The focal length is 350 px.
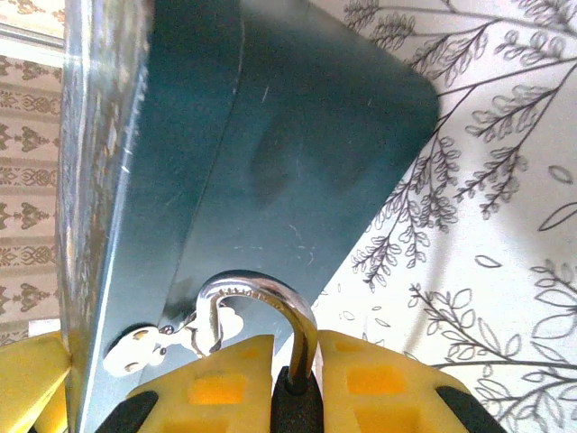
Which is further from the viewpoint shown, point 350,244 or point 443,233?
point 350,244

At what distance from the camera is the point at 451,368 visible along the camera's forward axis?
0.089m

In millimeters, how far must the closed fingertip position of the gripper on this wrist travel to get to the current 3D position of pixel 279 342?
54

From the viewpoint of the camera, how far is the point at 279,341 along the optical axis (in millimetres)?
144

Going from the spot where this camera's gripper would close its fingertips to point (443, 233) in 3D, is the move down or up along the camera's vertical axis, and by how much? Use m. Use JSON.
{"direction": "up", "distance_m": 0.031}

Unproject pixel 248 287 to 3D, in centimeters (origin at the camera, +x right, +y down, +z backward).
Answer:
(-1.0, 1.6, -7.9)

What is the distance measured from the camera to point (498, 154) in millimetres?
80

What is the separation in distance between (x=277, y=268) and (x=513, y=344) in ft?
0.201

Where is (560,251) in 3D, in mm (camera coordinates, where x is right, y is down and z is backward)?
(55, 7, -70)

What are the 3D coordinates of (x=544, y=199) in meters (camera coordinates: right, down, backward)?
(0.053, -0.003, -0.073)

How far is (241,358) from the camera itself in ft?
0.249

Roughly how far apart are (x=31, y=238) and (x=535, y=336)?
0.741m

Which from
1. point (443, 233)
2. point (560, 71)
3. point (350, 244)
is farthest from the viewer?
point (350, 244)

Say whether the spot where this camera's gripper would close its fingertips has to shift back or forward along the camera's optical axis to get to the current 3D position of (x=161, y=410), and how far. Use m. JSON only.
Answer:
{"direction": "back", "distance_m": 0.035}

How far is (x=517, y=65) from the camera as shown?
77 mm

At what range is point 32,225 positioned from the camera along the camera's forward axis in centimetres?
61.6

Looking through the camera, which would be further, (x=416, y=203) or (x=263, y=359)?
(x=416, y=203)

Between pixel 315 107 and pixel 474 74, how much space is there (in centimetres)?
4.7

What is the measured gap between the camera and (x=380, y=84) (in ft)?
0.243

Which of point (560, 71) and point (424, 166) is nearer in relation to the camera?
point (560, 71)

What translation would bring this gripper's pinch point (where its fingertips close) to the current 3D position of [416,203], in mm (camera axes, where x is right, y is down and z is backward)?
(34, -39, -4)

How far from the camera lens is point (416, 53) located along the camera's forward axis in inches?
3.81

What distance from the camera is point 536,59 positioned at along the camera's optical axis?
0.242 ft

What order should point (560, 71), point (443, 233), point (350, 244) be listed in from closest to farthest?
point (560, 71) → point (443, 233) → point (350, 244)

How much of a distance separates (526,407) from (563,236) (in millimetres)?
38

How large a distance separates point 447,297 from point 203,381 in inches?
2.46
